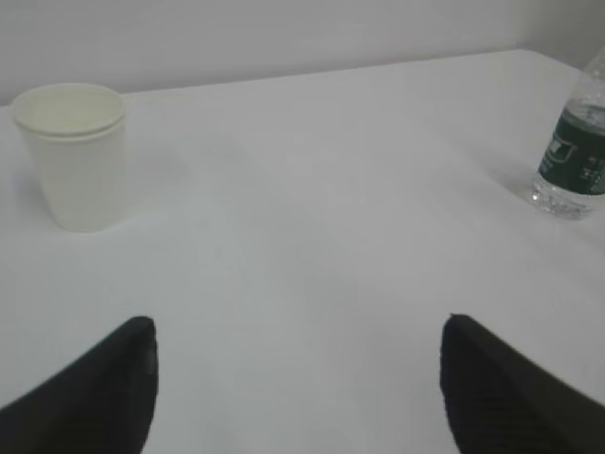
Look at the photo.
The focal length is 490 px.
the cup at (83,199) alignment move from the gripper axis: left: 14.9 centimetres, down: 3.5 centimetres
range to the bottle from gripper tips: 39.1 centimetres
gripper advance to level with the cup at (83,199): 22.4 centimetres
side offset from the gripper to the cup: left: 14.9 centimetres
